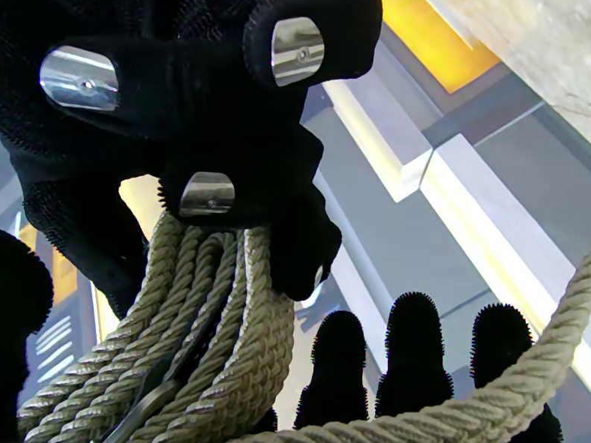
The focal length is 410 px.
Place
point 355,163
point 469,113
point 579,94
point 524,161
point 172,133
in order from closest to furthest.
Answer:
1. point 172,133
2. point 579,94
3. point 524,161
4. point 469,113
5. point 355,163

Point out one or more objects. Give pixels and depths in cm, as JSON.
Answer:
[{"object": "coil", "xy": [257, 342], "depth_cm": 9.7}]

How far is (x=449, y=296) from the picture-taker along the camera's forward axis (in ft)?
1.269

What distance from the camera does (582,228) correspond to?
1.168ft

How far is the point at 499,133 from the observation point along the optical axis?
43.0cm

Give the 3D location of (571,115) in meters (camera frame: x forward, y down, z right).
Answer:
(0.383, -0.101, 0.265)

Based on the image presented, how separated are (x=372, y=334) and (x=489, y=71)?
1.062 feet

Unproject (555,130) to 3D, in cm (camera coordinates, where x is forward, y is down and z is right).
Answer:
(40.4, -9.1, 26.3)

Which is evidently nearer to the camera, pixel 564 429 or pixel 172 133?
pixel 172 133

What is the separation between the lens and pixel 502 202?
0.398 meters

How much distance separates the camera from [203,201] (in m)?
0.090

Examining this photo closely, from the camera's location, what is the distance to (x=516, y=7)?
344 mm

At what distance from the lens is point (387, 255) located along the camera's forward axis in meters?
0.435

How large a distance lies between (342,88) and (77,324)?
52.6 cm

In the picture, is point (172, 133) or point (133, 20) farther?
point (133, 20)

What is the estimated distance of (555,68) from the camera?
1.152 feet

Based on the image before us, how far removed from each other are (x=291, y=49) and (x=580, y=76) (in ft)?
1.116

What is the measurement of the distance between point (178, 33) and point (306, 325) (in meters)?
0.369
